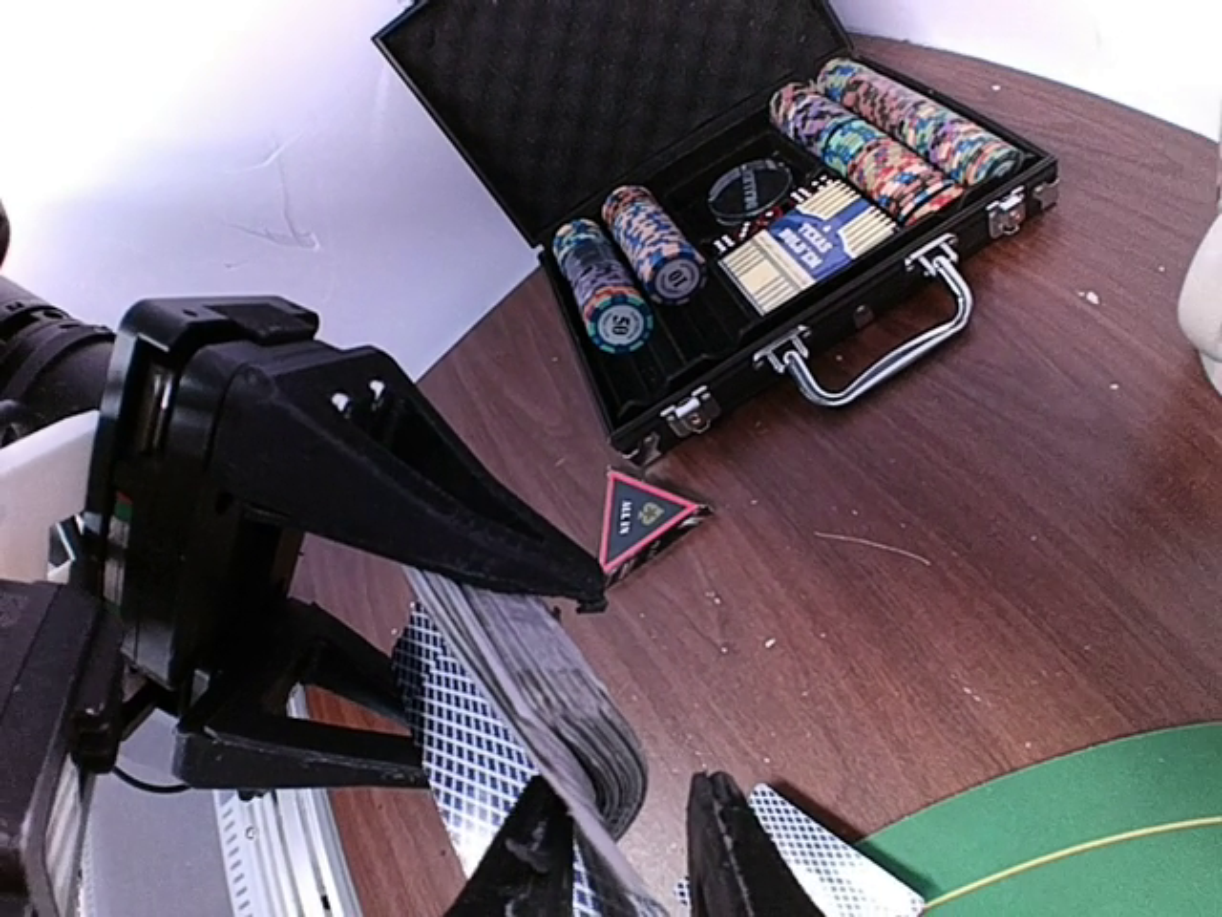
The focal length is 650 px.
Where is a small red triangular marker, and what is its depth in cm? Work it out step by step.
Location: (646, 516)
Edge pixels: (625, 575), (659, 488)
Size in the image = √((659 - 625)² + (575 - 488)²) = 93 px
Actual size ≈ 4.8 cm
Distance = focal length · actual size / size in the image = 650 · 4.8 / 93 = 33.5 cm
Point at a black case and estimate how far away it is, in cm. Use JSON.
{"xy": [569, 100], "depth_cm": 42.3}
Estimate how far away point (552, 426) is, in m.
0.41
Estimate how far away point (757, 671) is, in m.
0.27
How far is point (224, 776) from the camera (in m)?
0.11
